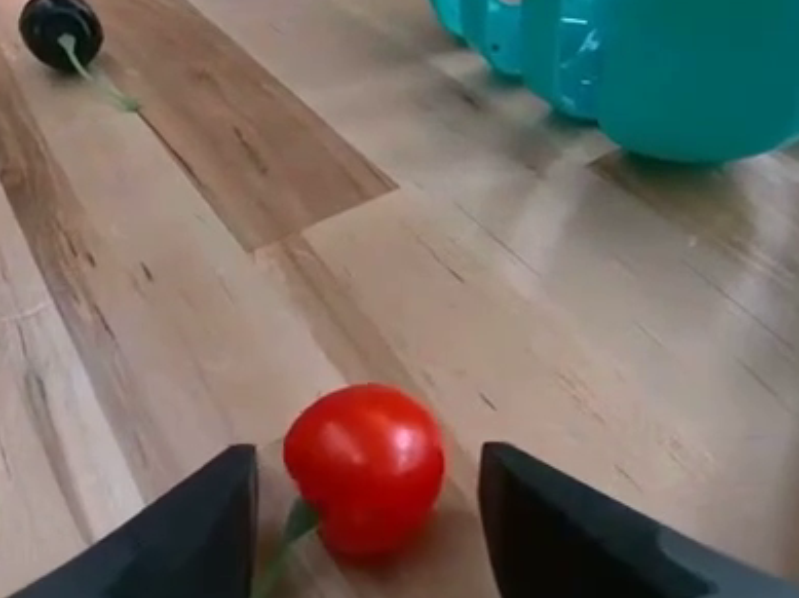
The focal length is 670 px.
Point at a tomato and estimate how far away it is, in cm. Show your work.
Position in the image: (362, 465)
Opposite edges: (335, 390), (411, 543)
Size in pixels = sqrt((411 - 335)^2 + (543 - 390)^2) = 171 px
True size ≈ 2.6 cm
Depth = focal length * true size / size in pixels = 670 * 2.6 / 171 = 10.2 cm
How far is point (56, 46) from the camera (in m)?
0.208
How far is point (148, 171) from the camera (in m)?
0.181
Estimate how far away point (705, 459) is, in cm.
11.6
